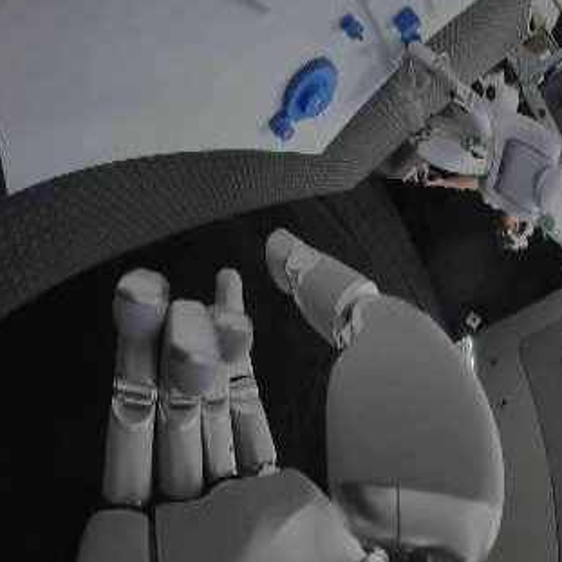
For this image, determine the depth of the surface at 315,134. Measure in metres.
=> 0.323 m
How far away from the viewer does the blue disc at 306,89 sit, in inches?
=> 8.0 in
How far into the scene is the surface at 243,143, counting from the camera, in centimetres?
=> 23.9 cm
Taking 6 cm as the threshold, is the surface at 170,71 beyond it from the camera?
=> Yes
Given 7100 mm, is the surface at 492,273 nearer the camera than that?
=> Yes
